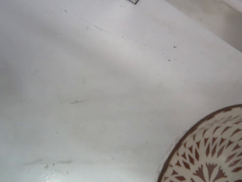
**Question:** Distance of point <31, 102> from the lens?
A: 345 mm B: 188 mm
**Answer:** B

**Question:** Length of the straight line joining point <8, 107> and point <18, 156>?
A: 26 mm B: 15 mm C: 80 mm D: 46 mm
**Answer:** D

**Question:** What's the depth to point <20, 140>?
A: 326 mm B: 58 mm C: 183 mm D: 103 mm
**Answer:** C

